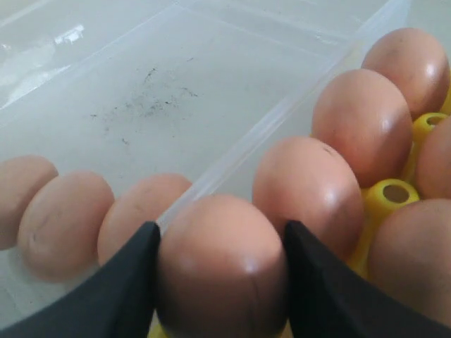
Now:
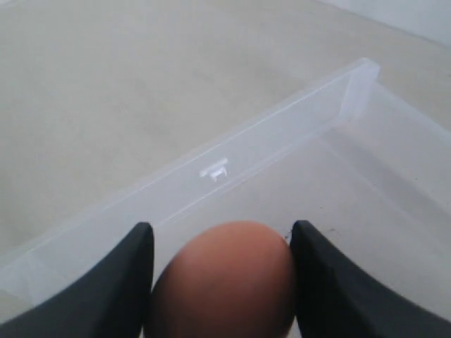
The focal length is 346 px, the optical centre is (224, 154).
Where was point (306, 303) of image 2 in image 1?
on the gripper
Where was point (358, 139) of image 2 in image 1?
out of view
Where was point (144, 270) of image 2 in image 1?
on the gripper
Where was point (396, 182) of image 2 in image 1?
[248, 18]
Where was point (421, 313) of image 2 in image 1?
on the gripper
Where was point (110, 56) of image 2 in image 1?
out of view
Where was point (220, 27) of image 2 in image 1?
out of view
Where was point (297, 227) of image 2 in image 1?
on the gripper
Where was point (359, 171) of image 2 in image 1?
[217, 19]
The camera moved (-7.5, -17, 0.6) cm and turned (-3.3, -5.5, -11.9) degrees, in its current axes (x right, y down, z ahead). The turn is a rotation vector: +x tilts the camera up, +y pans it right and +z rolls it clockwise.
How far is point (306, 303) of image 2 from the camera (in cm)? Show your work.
Match in image 1: it moves with the camera, so can't triangulate
Depth by eye: about 10.0 cm
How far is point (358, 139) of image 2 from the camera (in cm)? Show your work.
Match in image 1: out of view, so can't triangulate
Depth by eye: about 36.5 cm
